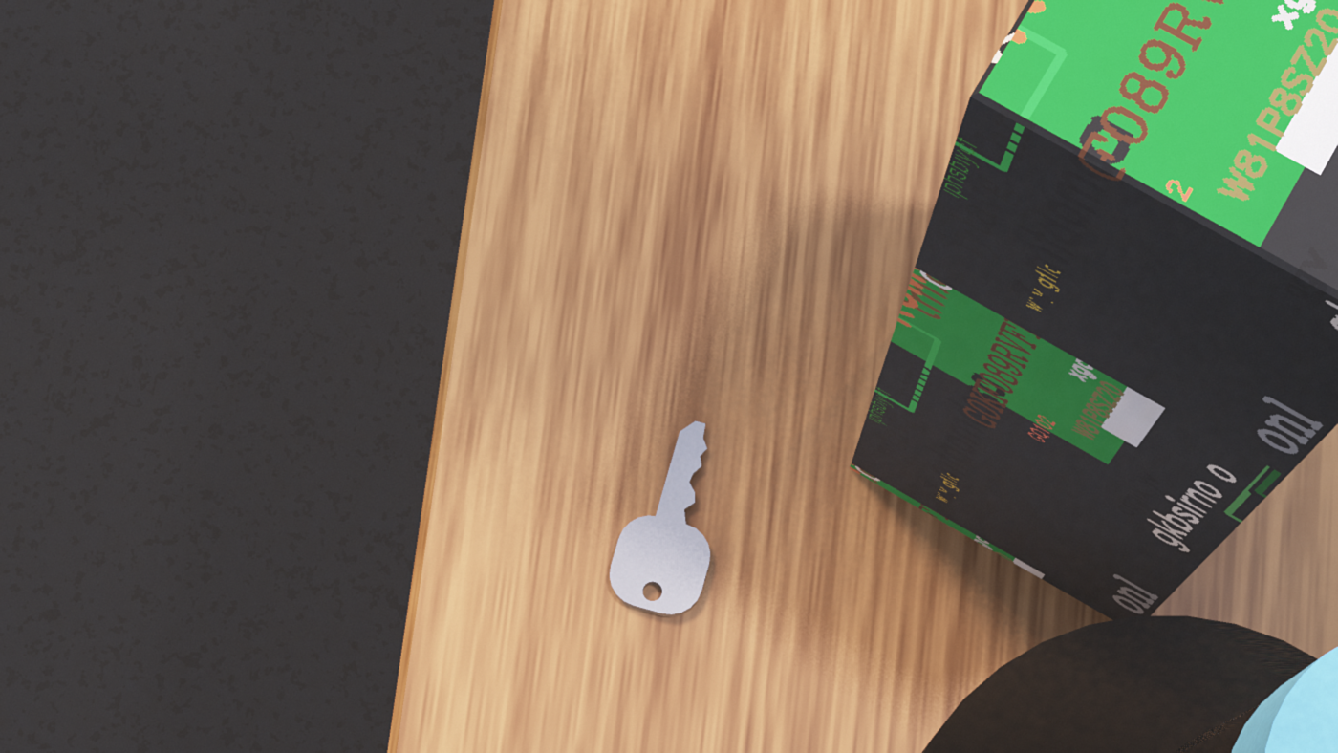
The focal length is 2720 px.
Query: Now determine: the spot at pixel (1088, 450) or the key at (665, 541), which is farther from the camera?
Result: the key at (665, 541)
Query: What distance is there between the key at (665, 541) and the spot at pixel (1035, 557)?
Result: about 7.4cm
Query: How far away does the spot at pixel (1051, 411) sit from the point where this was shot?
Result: about 45.6cm
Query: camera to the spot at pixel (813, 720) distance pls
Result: about 54.4cm
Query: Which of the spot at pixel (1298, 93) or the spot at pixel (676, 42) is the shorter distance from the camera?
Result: the spot at pixel (1298, 93)
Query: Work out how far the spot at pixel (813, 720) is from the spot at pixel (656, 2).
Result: about 15.8cm
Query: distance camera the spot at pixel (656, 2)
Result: about 58.6cm
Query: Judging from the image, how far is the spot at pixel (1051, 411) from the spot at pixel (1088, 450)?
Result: about 1.3cm
